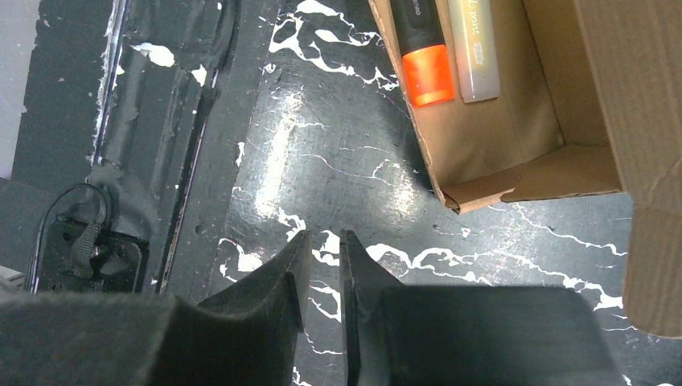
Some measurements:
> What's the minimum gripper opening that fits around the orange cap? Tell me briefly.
About 26 mm, judging by the image.
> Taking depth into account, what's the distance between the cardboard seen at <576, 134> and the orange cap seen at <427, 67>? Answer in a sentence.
My estimate is 99 mm.
